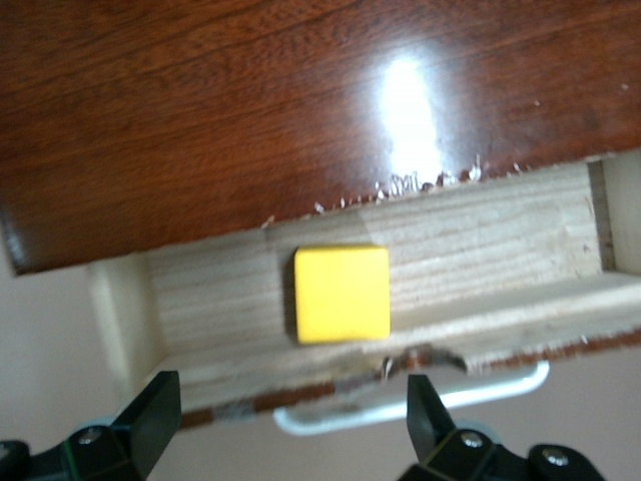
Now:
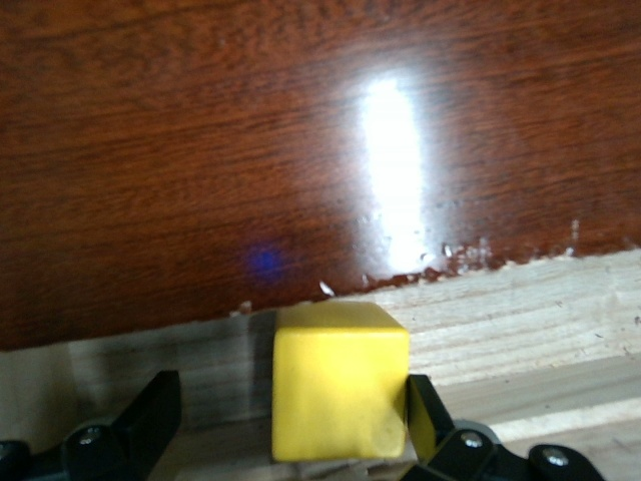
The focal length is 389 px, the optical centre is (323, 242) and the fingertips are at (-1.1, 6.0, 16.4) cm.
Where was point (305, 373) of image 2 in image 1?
[317, 280]
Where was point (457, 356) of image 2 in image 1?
[438, 282]
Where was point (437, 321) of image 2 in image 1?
[420, 254]
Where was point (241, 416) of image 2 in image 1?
[276, 331]
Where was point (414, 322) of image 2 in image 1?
[402, 256]
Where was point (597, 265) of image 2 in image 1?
[548, 205]
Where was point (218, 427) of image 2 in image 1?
[260, 339]
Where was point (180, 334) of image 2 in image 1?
[229, 272]
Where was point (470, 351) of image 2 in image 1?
[448, 278]
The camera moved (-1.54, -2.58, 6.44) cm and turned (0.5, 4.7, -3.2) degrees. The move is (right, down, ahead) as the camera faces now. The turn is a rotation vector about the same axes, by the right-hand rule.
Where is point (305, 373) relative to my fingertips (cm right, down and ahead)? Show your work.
In image 1: (317, 280)
Lens distortion: small
With the camera's turn undone = (317, 280) rotated by (-0.5, -4.7, 3.2) degrees = (283, 282)
Disparity in y = 282 - 373 = -91 px
Pixels from centre = 282 - 242 = 40 px
Depth = (focal length · move down - pixels from centre · move ahead) / disparity = (389 · (-2.58) - 40 · 6.44) / (-91) = (-1003.62 - 257.6) / (-91) = -1261.22 / (-91) = 13.9 cm
Right of the camera = (x - centre x) · depth / focal length = (305 - 323) · 13.9 / 389 = -0.6 cm
Down from the camera = (y - centre y) · depth / focal length = (373 - 242) · 13.9 / 389 = 4.7 cm
Offset = (right, down, depth) - fingertips = (-0.6, 4.7, 13.9) - (-1.1, 6.0, 16.4) = (0.5, -1.3, -2.5) cm
Would closing now pinch that exact spot? maybe
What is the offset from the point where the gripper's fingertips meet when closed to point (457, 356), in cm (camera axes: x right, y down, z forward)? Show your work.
In image 1: (438, 282)
Lens distortion: small
With the camera's turn undone = (438, 282) rotated by (-0.5, -4.7, 3.2) degrees = (402, 290)
Disparity in y = 290 - 356 = -66 px
Pixels from centre = 290 - 242 = 48 px
Depth = (focal length · move down - pixels from centre · move ahead) / disparity = (389 · (-2.58) - 48 · 6.44) / (-66) = (-1003.62 - 309.12) / (-66) = -1312.74 / (-66) = 19.9 cm
Right of the camera = (x - centre x) · depth / focal length = (457 - 323) · 19.9 / 389 = 6.9 cm
Down from the camera = (y - centre y) · depth / focal length = (356 - 242) · 19.9 / 389 = 5.8 cm
Offset = (right, down, depth) - fingertips = (6.9, 5.8, 19.9) - (-1.1, 6.0, 16.4) = (8.0, -0.2, 3.5) cm
Would closing now pinch that exact spot? no
